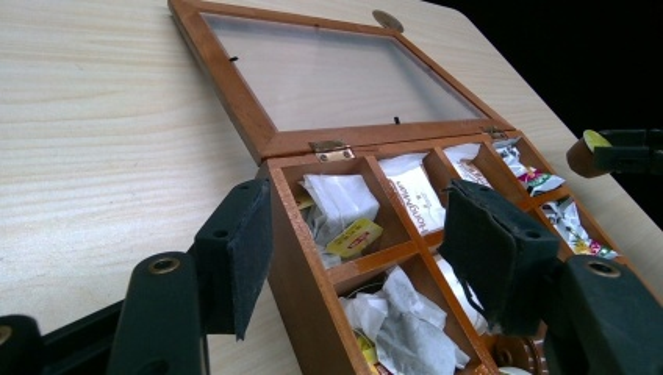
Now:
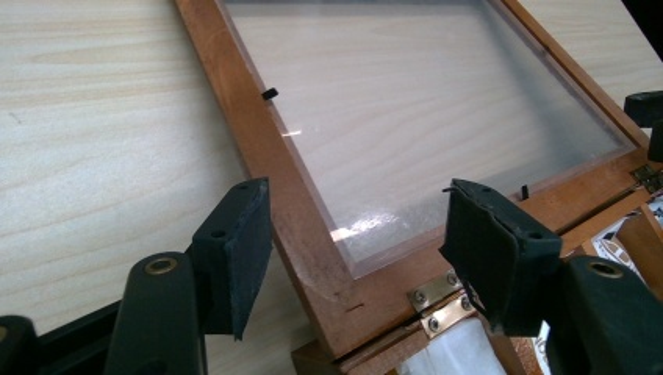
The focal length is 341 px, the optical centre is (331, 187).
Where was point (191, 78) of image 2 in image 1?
[185, 62]
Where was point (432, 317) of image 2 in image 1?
[323, 154]
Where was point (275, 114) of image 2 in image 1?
[237, 69]
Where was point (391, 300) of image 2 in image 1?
[298, 144]
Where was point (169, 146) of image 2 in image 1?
[169, 92]
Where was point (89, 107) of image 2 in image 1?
[122, 67]
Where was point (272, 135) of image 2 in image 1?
[234, 75]
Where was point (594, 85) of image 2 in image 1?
[463, 86]
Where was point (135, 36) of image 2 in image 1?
[151, 38]
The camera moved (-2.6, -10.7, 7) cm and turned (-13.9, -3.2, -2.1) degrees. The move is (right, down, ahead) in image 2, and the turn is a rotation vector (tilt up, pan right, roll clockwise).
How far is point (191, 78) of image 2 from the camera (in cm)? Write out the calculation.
In image 1: (185, 62)
Lens distortion: small
With the camera's turn undone = (185, 62) rotated by (13.9, 3.2, 2.1) degrees = (196, -45)
Disparity in y = -45 − 78 = -123 px
Pixels from centre = -45 − 187 = -232 px
Depth = (focal length × move down − pixels from centre × move ahead) / disparity = (341 × (-10.7) − (-232) × 7) / (-123) = (-3648.7 − (-1624)) / (-123) = -2024.7 / (-123) = 16.5 cm
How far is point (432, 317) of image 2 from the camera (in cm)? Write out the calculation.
In image 1: (323, 154)
Lens distortion: small
With the camera's turn undone = (323, 154) rotated by (13.9, 3.2, 2.1) degrees = (345, 67)
Disparity in y = 67 − 317 = -250 px
Pixels from centre = 67 − 187 = -120 px
Depth = (focal length × move down − pixels from centre × move ahead) / disparity = (341 × (-10.7) − (-120) × 7) / (-250) = (-3648.7 − (-840)) / (-250) = -2808.7 / (-250) = 11.2 cm
